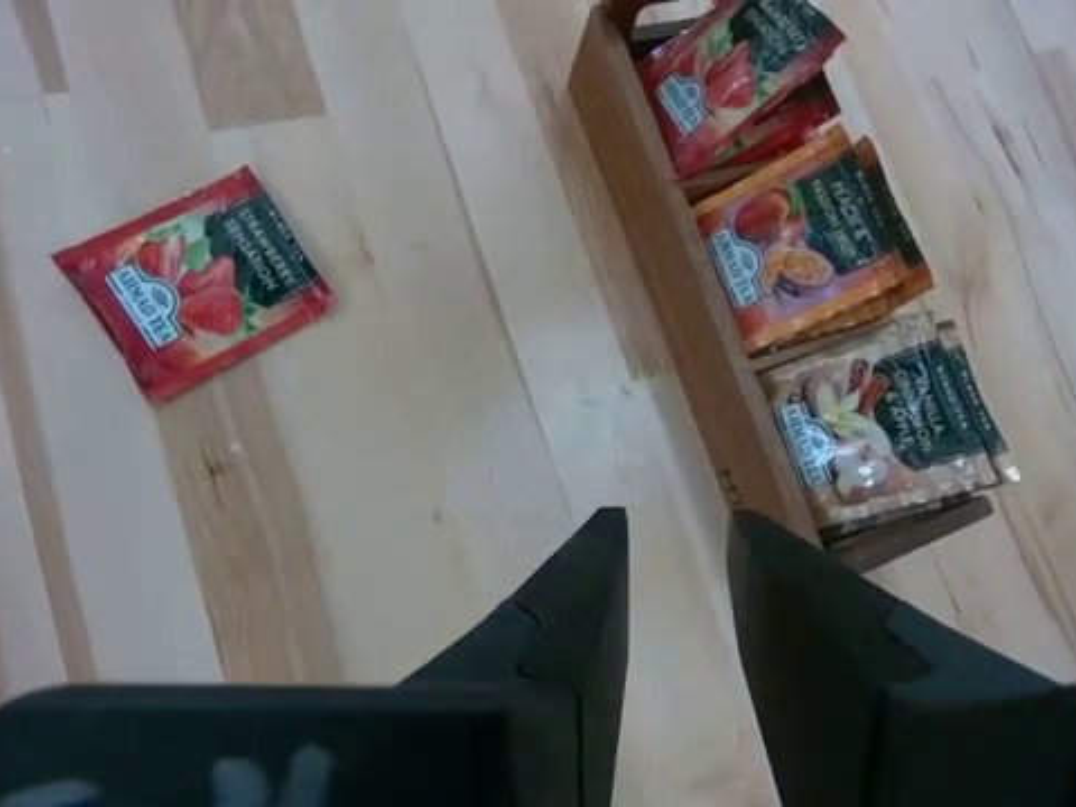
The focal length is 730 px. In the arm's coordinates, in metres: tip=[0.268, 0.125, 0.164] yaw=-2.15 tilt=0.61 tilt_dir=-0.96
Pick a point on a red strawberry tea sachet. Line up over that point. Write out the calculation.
Red strawberry tea sachet: at (200, 288)
Spot straight below the gripper: (520, 549)
Offset right in the image ≈ -0.121 m
Offset up in the image ≈ 0.094 m
Image right, in the arm's axes = (cos(yaw), sin(yaw)) = (cos(-2.15), sin(-2.15)) = (-0.547, -0.837)
Image up, in the arm's axes = (-sin(yaw), cos(yaw)) = (0.837, -0.547)
Move = offset right × image right + offset up × image up = -0.121 × (-0.547, -0.837) + 0.094 × (0.837, -0.547) = (0.145, 0.050) m
Target = tip + move = (0.268, 0.125) + (0.145, 0.050) = (0.413, 0.175) m
Length of the move = √(0.145² + 0.050²) = 0.153 m
Lined up already (within 0.02 m)? 0.153 ≥ 0.02, so no
